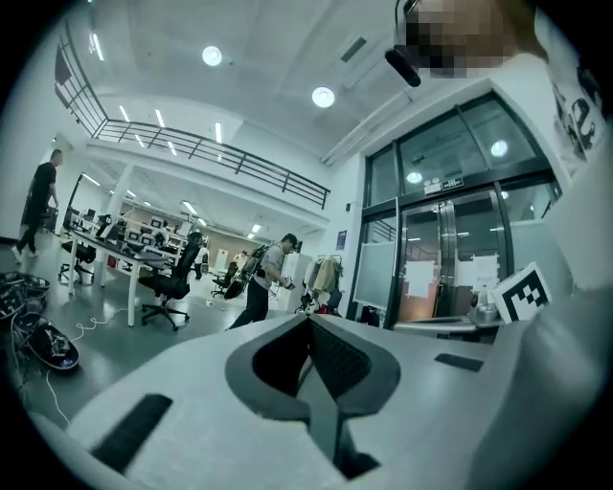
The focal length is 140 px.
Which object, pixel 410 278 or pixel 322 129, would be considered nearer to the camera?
pixel 410 278

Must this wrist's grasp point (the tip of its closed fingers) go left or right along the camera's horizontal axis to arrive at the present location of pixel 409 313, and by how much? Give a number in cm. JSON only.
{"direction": "right", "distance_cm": 165.1}

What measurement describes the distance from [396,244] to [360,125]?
3195 millimetres

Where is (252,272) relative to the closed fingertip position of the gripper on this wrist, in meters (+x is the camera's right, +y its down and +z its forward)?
(-0.687, 0.323, 1.641)

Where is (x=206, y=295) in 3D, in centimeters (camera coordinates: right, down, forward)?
(-287.5, 152.2, 355.4)

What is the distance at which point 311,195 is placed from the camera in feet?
14.040

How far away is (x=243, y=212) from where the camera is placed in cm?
445.5

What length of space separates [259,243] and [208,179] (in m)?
4.956

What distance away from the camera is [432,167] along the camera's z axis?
2.114 m

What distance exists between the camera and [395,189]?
2.874 m

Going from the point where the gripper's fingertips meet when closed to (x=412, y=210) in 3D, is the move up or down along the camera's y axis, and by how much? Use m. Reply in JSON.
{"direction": "up", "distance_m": 0.663}

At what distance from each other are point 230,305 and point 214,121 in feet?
21.118

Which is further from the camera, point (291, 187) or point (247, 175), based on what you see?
point (291, 187)

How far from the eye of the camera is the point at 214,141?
3024 millimetres

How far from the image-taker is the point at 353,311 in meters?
3.006

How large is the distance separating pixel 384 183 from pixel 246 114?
4554mm

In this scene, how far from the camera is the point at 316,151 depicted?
4569 mm

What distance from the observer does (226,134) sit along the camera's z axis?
463.4 cm

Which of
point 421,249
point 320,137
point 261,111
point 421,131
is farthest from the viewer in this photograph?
point 320,137

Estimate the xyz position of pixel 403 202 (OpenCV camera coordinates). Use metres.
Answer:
(1.886, -0.782, 2.413)

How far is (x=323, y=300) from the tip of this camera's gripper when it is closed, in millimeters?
3521

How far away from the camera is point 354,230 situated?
325.1cm

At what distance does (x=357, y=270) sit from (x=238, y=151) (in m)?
4.400

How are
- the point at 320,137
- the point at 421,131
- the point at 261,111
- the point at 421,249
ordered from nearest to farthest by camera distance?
1. the point at 421,249
2. the point at 421,131
3. the point at 261,111
4. the point at 320,137

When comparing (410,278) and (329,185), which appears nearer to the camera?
(410,278)

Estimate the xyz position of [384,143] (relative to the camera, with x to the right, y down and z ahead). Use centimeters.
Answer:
(213.0, -270.8, 315.1)

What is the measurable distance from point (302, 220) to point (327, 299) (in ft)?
7.156
